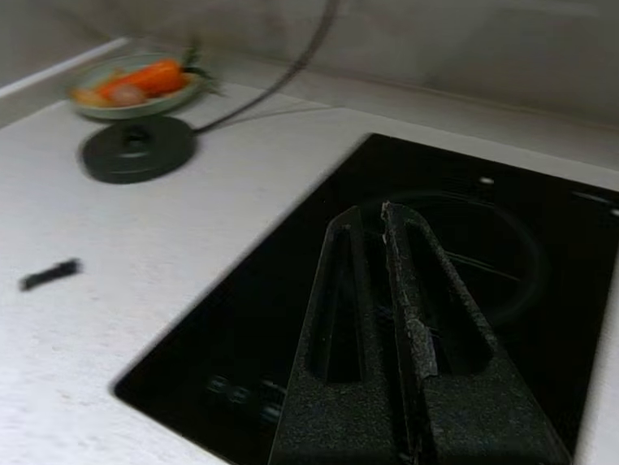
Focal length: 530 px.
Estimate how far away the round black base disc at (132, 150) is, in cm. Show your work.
Real size ≈ 12.8 cm
Edges: (82, 161), (194, 138)
Size in pixels = √((194 - 82)² + (161 - 138)²) = 114 px
Depth = focal length · real size / size in pixels = 530 · 12.8 / 114 = 59.5 cm
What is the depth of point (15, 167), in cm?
61.6
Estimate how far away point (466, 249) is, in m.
0.483
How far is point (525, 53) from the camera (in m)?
0.598
